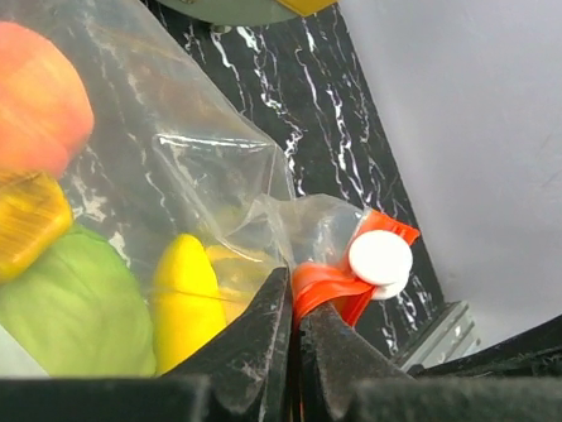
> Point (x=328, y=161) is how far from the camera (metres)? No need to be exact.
approx. 0.66 m
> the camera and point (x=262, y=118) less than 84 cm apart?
yep
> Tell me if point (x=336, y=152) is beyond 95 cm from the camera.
nope
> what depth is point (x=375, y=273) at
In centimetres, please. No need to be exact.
approx. 12 cm
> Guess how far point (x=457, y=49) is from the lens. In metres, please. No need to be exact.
approx. 0.74 m
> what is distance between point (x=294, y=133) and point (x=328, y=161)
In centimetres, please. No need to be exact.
approx. 6 cm
